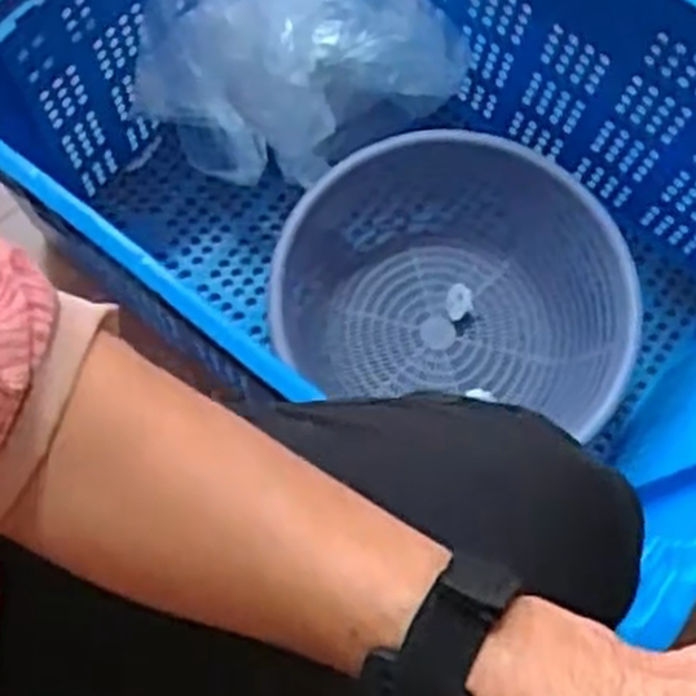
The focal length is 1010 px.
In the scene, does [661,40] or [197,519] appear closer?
[197,519]

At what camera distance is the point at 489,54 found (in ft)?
2.879

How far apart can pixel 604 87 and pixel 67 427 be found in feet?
1.985

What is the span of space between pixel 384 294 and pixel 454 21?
25.4 cm

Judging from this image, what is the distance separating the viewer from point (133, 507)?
0.336 m

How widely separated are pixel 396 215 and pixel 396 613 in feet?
2.217

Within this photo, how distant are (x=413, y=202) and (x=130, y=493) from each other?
2.128 feet

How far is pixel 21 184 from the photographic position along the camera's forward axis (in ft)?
2.081

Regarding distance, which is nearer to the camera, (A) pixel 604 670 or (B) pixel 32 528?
(A) pixel 604 670

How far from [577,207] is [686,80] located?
19.3 centimetres

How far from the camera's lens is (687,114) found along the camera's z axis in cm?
76.9

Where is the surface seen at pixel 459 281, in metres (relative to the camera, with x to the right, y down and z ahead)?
(0.101, -0.062, 0.916)

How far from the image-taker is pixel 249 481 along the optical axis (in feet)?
1.098

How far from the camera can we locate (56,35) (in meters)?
0.717

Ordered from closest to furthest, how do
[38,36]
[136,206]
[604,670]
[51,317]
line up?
[604,670]
[51,317]
[38,36]
[136,206]

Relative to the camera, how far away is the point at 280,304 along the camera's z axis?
3.068ft

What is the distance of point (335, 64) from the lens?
2.709 feet

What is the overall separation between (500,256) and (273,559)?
653mm

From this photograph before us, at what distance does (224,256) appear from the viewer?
0.944 meters

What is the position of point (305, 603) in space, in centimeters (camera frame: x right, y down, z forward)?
(-1.3, 7.7, 32.2)

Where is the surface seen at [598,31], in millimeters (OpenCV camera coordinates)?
(191, -242, 752)

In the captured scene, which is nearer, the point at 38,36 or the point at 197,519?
the point at 197,519

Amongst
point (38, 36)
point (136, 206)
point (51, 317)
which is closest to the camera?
point (51, 317)
